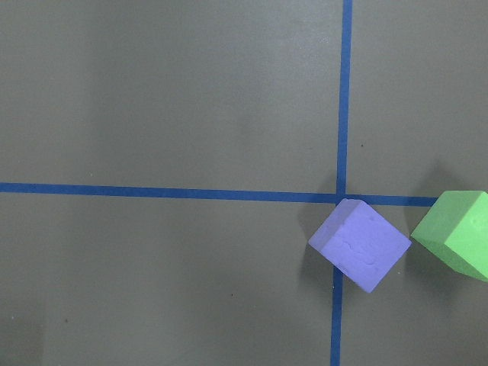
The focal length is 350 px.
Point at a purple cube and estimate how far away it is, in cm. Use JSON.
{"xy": [356, 239], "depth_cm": 31.0}
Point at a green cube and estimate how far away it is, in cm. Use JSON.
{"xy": [453, 229], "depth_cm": 31.2}
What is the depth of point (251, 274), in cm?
36.7
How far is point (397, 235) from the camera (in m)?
0.311
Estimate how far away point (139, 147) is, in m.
0.368
